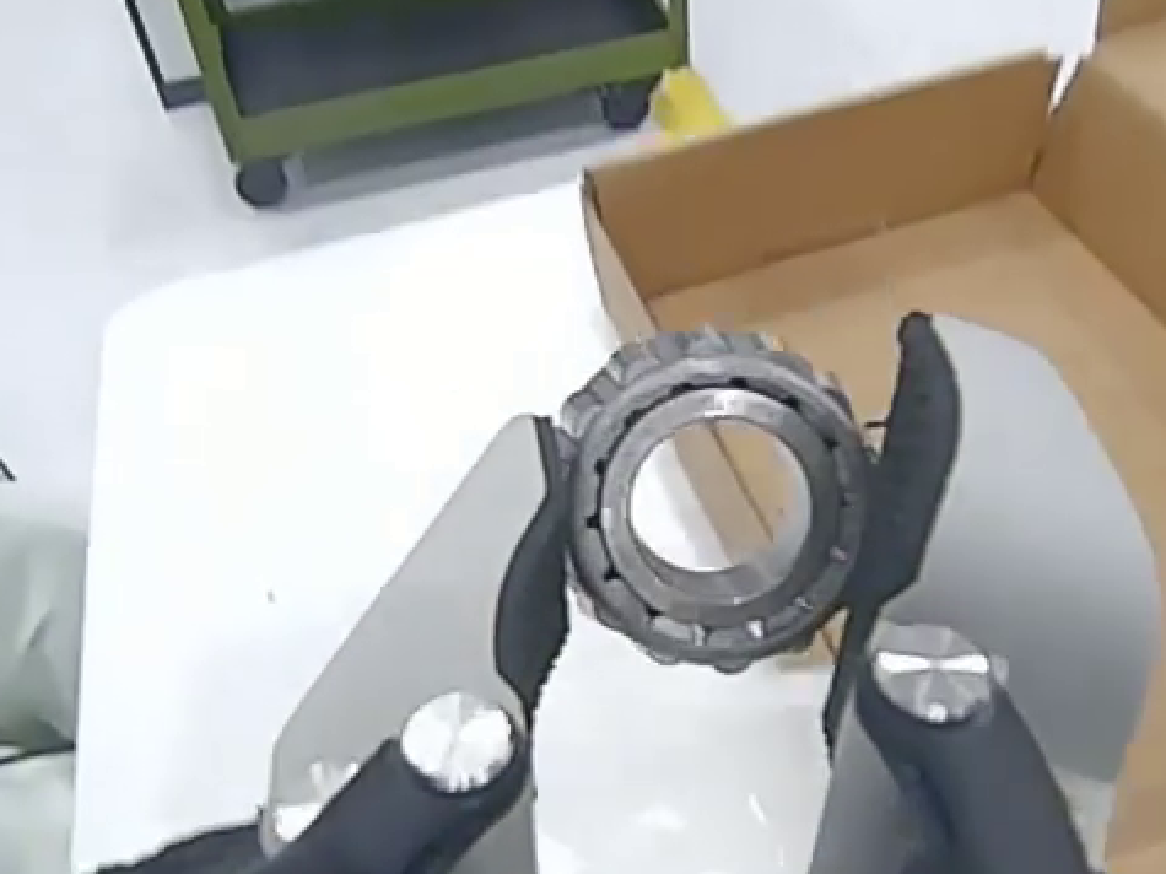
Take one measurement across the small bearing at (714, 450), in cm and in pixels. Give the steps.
Actual span ≈ 3.6 cm
Edge pixels: (704, 329), (734, 669)
Span in the image = √((734 - 704)² + (669 - 329)²) = 341 px
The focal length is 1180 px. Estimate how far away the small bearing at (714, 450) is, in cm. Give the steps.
Distance from the camera = focal length × actual span / span in the image = 1180 × 3.6 / 341 = 12.5 cm
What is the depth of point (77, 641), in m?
0.625
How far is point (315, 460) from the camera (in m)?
0.459
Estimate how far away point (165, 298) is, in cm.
54.1
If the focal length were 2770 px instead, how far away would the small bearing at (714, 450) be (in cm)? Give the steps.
Distance from the camera = focal length × actual span / span in the image = 2770 × 3.6 / 341 = 29.2 cm
